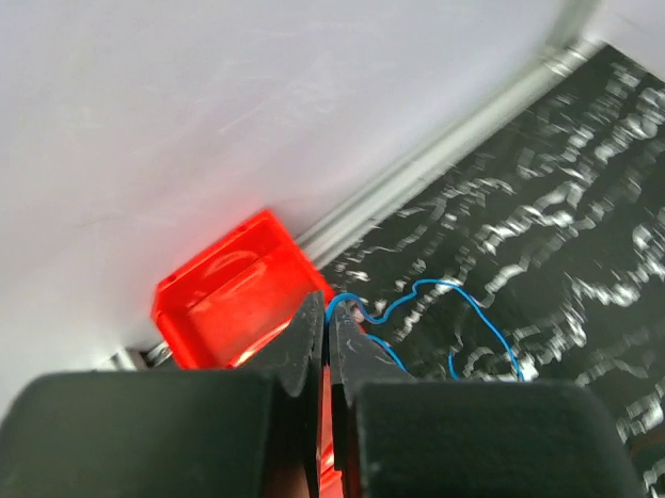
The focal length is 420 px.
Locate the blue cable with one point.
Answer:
(480, 312)

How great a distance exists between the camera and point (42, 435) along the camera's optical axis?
1.19 inches

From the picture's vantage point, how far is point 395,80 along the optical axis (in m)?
0.423

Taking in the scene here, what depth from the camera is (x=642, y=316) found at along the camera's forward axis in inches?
17.63

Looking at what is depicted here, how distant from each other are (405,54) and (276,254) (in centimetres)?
25.9

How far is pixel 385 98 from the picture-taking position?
43.9 cm

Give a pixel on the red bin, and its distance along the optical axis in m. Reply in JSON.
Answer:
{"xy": [233, 292], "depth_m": 0.499}

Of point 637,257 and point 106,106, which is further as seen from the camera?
point 637,257

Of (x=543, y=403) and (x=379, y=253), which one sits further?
(x=379, y=253)

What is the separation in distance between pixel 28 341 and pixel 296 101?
318 millimetres

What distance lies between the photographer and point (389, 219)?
1.680 feet

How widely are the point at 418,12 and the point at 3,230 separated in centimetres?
36.1

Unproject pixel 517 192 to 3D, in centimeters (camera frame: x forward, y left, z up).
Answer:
(50.9, -22.7, 7.0)

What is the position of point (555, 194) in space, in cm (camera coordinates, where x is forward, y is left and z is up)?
(50.3, -27.2, 6.6)

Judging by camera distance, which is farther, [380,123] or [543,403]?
[380,123]

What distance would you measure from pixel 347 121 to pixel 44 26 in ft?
0.900

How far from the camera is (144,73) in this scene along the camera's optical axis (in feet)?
0.802

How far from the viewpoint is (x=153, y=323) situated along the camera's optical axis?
1.607 feet

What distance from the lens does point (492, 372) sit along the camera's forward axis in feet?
1.456
